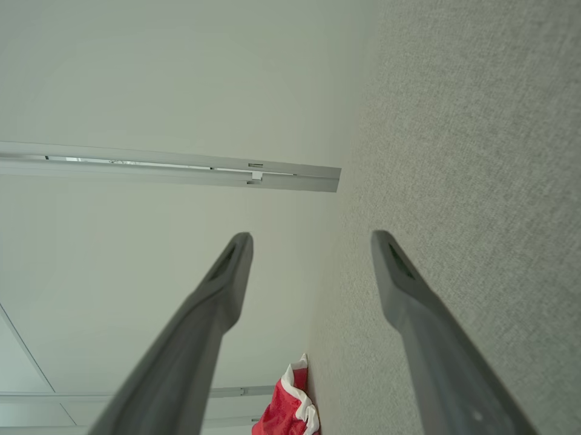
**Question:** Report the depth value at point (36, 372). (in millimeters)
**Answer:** 1052 millimeters

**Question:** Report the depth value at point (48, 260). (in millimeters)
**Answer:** 825 millimeters

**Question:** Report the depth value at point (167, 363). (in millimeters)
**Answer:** 62 millimeters

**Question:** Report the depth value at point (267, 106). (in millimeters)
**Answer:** 665 millimeters

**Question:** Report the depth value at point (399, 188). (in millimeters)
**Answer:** 241 millimeters

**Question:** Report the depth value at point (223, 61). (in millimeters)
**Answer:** 608 millimeters

